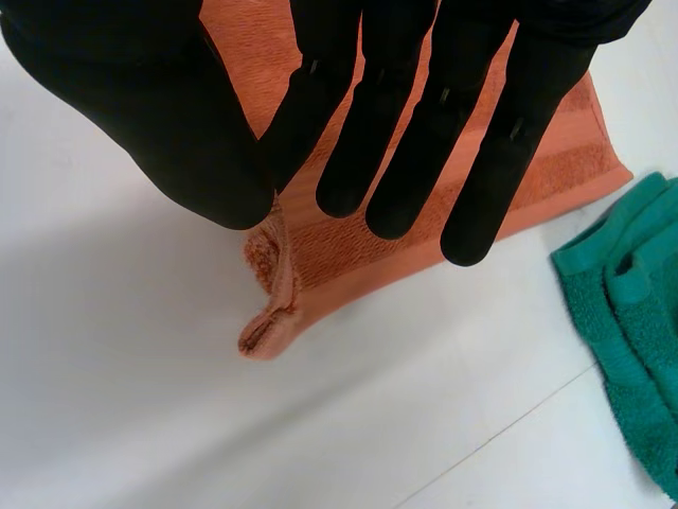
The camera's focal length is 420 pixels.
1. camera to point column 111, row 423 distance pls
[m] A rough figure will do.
0.17 m.
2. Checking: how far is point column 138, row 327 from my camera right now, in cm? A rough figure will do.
18 cm.
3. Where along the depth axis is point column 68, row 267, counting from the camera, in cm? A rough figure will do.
17 cm.
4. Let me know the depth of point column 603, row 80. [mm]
367 mm.
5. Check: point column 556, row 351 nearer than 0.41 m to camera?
Yes.
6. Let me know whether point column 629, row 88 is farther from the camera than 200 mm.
Yes.
